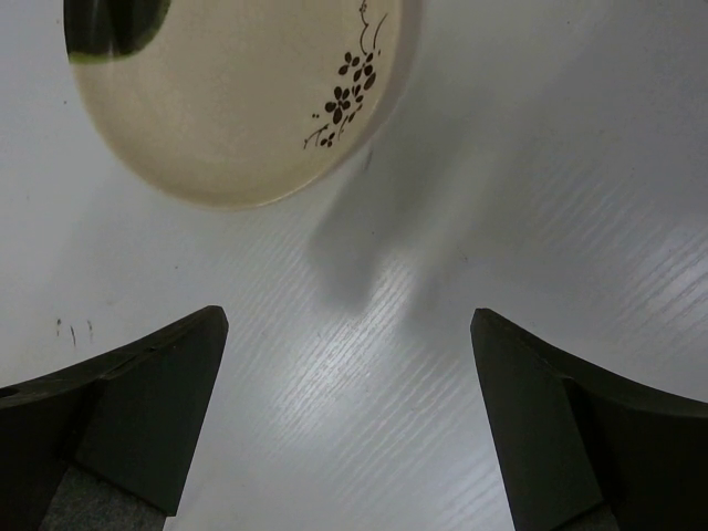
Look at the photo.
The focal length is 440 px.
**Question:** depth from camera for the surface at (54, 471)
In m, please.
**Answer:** The surface at (54, 471) sits about 0.069 metres away.

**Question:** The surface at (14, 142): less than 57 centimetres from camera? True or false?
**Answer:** true

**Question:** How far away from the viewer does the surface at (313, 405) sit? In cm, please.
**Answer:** It's 21.2 centimetres away.

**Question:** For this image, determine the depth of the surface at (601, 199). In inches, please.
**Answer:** Depth: 6.5 inches.

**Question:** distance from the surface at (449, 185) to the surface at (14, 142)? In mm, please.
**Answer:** It comes to 231 millimetres.

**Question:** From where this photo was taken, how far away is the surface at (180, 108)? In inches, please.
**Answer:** Its depth is about 7.8 inches.

